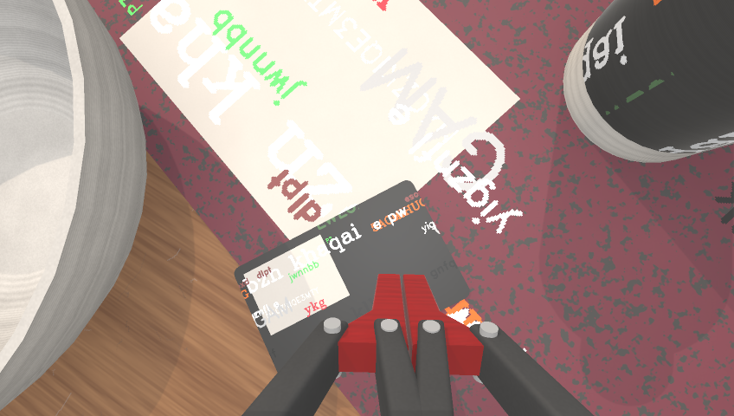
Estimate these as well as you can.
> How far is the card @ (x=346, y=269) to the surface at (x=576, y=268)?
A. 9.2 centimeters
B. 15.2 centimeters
A
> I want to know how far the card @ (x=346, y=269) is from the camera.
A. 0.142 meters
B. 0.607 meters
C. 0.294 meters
A
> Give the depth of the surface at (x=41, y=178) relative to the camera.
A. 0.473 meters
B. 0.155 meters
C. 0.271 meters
B
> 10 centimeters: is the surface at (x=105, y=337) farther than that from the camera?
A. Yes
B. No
A
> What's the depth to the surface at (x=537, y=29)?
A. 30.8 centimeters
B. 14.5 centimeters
B
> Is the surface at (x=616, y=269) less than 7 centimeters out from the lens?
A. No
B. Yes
A
